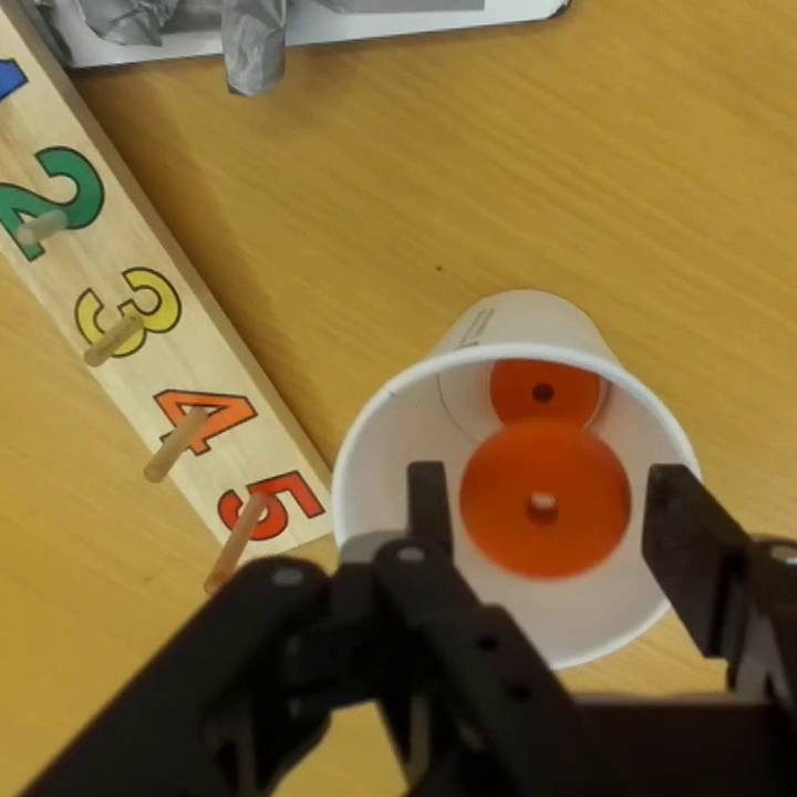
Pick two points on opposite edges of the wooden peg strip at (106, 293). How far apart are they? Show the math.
True size ≈ 5.3 cm
Opposite edges: (57, 327), (178, 244)
Apparent size = √((178 − 57)² + (327 − 244)²) = 147 px
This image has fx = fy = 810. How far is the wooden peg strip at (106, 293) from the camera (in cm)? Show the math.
Distance = focal length × true size / apparent size = 810 × 5.3 / 147 = 29.2 cm
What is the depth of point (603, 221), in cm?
26.7
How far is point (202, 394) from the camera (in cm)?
29.0
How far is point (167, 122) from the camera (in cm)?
27.6
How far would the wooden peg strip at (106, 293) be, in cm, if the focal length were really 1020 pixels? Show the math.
Distance = focal length × true size / apparent size = 1020 × 5.3 / 147 = 36.8 cm
